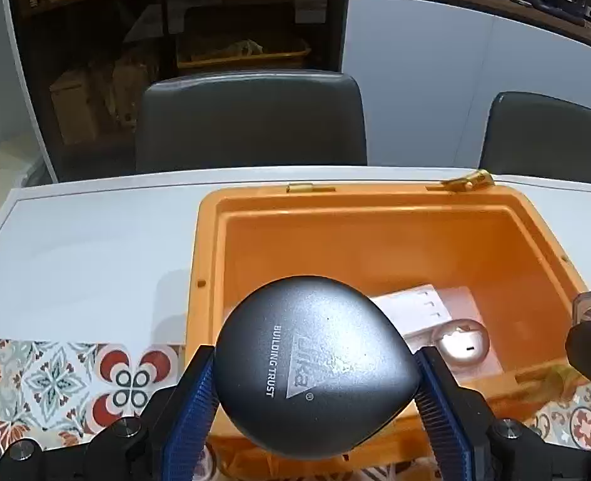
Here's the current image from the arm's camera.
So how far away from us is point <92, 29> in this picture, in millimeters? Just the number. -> 1040
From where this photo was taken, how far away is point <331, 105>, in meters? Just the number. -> 0.600
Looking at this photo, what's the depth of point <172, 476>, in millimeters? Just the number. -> 66
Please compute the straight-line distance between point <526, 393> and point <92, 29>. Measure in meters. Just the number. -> 1.448
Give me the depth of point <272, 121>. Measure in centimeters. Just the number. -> 60.2
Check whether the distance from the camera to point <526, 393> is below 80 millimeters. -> no
